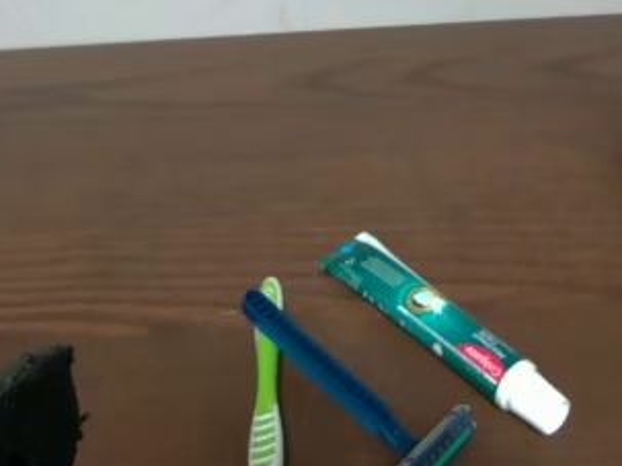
<question>Measure the width of the toothpaste tube seen at 503,374 from the image. Roughly is fine.</question>
<answer>2 centimeters</answer>
<question>What's the distance to the toothpaste tube seen at 503,374 from the camera position? Roughly is fine.</question>
<answer>27 centimeters</answer>
<question>Could you estimate how far the green toothbrush seen at 265,432 is from the camera? Roughly is fine.</question>
<answer>25 centimeters</answer>
<question>Give me the range from the camera to the blue razor seen at 425,454. Roughly is fine.</question>
<answer>25 centimeters</answer>
